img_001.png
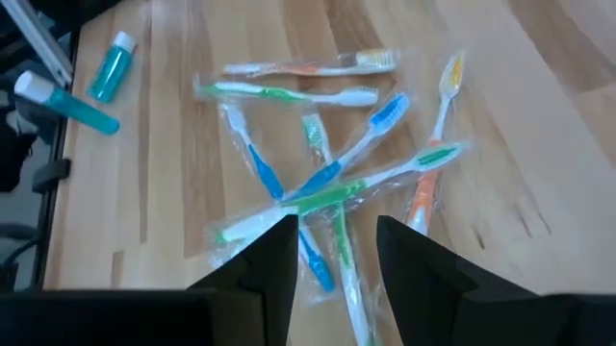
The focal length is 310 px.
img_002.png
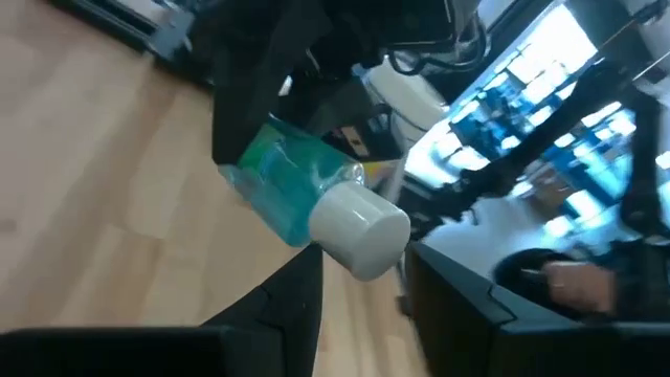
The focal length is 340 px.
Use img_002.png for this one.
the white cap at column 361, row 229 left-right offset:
Left 0.3 cm
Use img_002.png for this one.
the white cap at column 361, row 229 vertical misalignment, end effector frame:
Up 1.0 cm
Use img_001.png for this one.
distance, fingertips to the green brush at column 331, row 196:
11.7 cm
